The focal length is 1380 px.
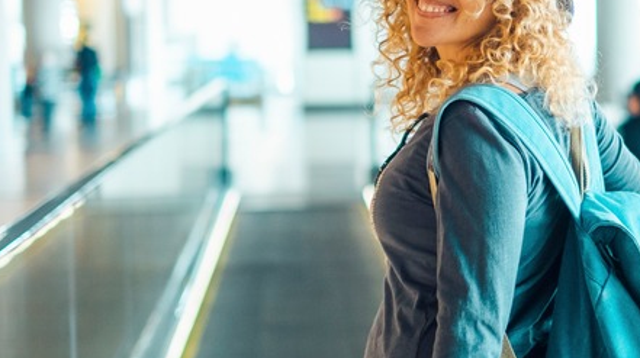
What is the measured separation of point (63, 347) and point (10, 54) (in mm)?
11730

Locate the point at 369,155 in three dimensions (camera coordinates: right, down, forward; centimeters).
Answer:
(71, -33, 1984)

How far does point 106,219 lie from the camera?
6.53m

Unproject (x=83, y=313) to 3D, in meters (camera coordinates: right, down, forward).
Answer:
(-0.95, 0.55, 5.61)

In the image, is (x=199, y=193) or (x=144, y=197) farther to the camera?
(x=199, y=193)

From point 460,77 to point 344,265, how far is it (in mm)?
9116

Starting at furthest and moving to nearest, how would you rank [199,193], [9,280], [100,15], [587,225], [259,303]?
[100,15]
[199,193]
[259,303]
[9,280]
[587,225]

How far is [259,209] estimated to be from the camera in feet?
46.4

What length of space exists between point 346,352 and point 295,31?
24.4 meters

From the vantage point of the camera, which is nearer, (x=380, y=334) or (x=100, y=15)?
(x=380, y=334)

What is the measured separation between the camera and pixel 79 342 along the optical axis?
5.39 meters

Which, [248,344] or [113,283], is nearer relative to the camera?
[113,283]

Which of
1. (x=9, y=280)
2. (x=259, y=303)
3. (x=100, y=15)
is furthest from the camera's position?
(x=100, y=15)

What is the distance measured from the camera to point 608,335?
166 centimetres

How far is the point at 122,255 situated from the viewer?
6.90 metres

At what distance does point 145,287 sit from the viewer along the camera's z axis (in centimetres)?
761

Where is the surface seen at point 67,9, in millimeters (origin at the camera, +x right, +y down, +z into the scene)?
(-6601, -4442, 36463)

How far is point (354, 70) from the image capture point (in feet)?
98.3

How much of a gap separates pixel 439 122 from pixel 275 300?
26.5 feet

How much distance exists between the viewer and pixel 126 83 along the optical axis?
3211cm

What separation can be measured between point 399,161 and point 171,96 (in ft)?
107

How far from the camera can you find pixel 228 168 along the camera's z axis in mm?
16097

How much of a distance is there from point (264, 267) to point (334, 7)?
19532 mm
